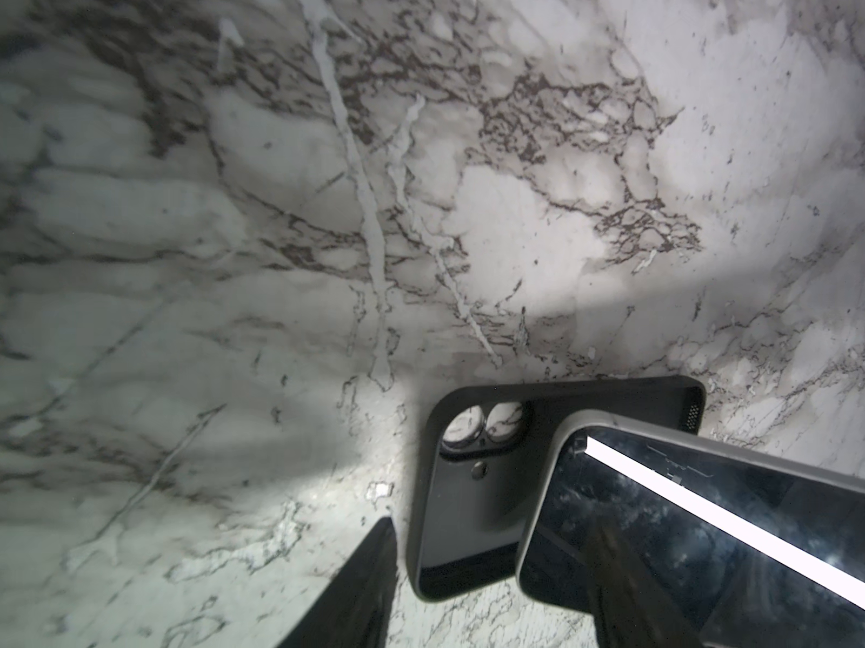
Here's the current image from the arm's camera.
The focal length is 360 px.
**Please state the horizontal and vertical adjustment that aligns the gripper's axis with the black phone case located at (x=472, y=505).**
Go 5 millimeters to the left and 28 millimeters down.

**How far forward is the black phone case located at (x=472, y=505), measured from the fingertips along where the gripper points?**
Estimated 33 millimeters.

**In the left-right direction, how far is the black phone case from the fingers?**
My estimate is 5 millimeters to the left.

